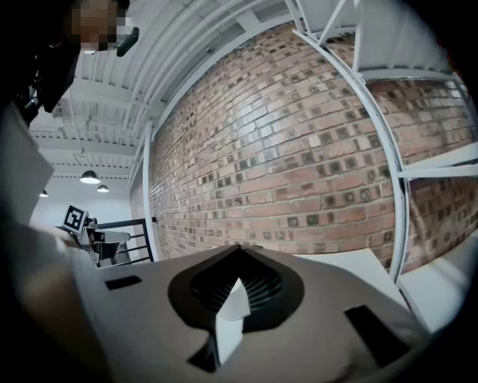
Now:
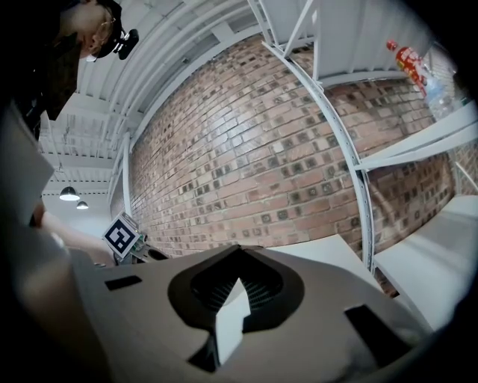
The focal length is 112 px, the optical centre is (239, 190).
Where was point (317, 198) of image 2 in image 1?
[354, 205]
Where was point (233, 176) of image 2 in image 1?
[259, 170]
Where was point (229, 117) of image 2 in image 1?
[258, 105]
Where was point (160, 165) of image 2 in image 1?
[180, 154]
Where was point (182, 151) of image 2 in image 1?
[204, 140]
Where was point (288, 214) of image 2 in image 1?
[319, 220]
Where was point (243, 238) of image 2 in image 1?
[262, 240]
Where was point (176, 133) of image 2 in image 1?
[199, 122]
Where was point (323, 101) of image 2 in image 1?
[365, 95]
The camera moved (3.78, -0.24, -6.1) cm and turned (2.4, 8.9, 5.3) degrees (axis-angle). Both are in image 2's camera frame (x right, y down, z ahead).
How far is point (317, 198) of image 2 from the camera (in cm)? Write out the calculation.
In image 1: (354, 205)
Lens distortion: too large to triangulate
Estimated depth: about 42.8 cm
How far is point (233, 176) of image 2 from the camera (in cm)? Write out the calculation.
In image 1: (259, 170)
Lens distortion: small
With the camera's turn undone = (259, 170) rotated by (-2.4, -8.9, -5.3) degrees = (240, 174)
Parallax in x = 240 - 233 = 7 px, too small to triangulate
Estimated depth: about 60.2 cm
